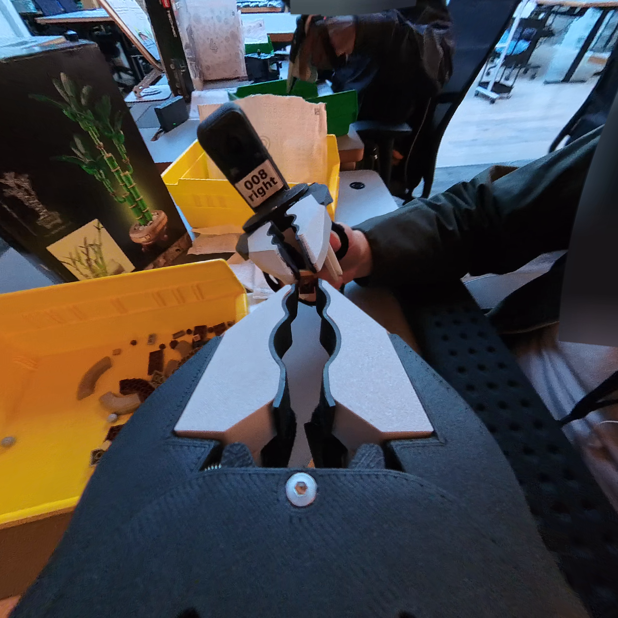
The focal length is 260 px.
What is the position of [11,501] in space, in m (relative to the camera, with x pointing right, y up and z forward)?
(-0.281, -0.181, 0.244)

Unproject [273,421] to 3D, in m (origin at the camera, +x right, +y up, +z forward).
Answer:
(-0.010, -0.031, 0.072)

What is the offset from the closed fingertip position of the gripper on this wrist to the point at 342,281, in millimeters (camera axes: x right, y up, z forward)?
(44, 20, 178)

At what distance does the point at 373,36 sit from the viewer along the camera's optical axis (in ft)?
2.12

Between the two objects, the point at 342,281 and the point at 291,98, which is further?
the point at 291,98

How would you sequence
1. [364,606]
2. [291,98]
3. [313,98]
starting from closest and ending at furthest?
[364,606] → [291,98] → [313,98]

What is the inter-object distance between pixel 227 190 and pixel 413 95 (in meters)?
0.74

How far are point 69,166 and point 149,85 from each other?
1139 millimetres

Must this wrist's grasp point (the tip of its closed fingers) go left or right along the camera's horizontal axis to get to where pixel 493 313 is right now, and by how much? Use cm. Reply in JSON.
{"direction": "right", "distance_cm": 30.7}

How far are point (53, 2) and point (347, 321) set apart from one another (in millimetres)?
5543

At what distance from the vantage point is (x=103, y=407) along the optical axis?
296 mm

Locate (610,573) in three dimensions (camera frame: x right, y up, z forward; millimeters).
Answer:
(225, -197, 194)

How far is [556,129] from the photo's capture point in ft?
8.31

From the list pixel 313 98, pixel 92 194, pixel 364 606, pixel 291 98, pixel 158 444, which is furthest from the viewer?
pixel 313 98

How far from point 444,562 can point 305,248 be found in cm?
13.2

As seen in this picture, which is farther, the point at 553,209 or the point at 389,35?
the point at 389,35

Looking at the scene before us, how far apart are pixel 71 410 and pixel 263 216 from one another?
0.31m

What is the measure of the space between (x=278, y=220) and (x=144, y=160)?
27.2 cm

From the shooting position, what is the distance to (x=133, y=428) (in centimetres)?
6.5

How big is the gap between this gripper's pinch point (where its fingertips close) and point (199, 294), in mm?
218

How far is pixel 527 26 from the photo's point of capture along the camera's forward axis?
293.0 centimetres

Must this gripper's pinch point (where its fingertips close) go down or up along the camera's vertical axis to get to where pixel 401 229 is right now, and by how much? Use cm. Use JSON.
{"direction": "up", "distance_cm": 9.2}

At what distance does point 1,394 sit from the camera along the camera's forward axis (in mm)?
287

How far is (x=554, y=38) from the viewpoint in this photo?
361.3 centimetres

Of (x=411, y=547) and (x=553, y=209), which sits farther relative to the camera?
(x=553, y=209)

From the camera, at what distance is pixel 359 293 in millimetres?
399

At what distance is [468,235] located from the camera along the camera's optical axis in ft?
1.19
